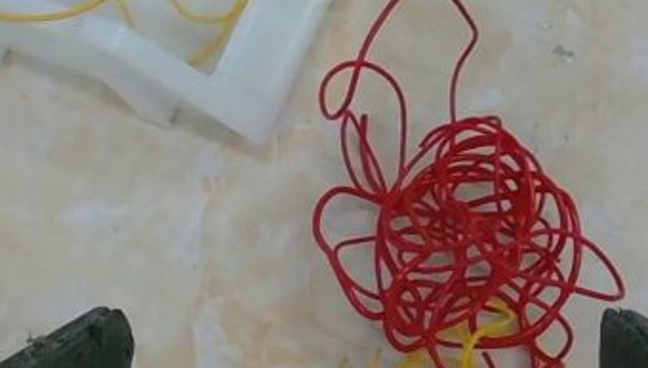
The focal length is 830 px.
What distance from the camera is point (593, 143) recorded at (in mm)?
308

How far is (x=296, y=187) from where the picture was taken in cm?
32.8

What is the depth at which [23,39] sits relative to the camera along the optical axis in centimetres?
34.3

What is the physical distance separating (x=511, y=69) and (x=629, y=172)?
0.062 metres

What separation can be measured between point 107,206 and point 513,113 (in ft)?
0.552

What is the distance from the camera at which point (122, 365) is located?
5.83 inches

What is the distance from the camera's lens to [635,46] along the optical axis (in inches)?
12.48

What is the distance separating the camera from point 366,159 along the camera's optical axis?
1.063ft

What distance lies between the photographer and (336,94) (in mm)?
338

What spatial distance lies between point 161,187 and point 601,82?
180mm

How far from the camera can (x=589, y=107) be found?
1.028 ft

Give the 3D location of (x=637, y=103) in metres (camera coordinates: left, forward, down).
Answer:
(-0.119, 0.309, -0.030)

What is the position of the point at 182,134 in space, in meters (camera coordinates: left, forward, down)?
(0.059, 0.347, -0.020)

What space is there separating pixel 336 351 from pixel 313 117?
0.095 meters

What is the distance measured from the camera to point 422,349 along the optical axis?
296 mm

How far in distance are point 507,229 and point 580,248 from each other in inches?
1.08

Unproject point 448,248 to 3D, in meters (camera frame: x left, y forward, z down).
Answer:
(-0.045, 0.295, 0.024)

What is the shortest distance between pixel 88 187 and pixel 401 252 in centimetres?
13.6
